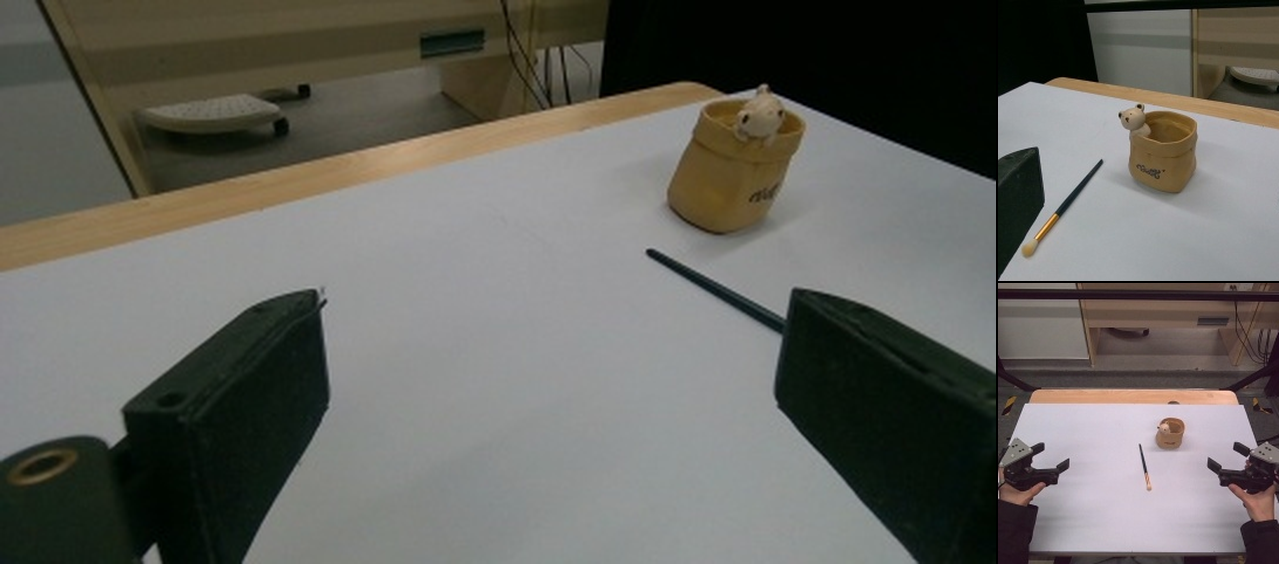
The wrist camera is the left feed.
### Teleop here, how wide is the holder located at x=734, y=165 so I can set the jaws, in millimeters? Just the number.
72

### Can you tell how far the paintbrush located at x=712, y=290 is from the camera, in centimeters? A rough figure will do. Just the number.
33

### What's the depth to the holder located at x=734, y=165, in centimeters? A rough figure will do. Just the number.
35

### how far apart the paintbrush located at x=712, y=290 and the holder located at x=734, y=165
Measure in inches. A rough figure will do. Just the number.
4

